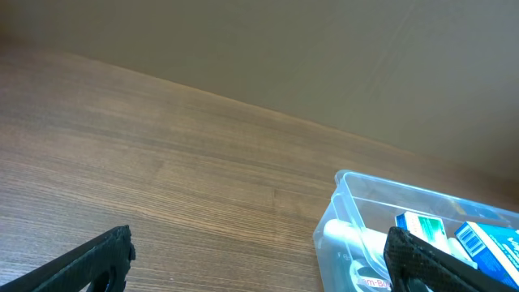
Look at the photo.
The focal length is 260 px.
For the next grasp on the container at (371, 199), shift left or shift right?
Right

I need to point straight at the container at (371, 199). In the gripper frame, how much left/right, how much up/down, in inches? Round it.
5 in to the right, then 5 in down

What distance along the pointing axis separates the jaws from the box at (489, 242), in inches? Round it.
6 in

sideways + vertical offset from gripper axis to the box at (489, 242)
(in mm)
273 mm to the right, then 166 mm down

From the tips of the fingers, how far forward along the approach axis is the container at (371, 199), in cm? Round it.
19 cm

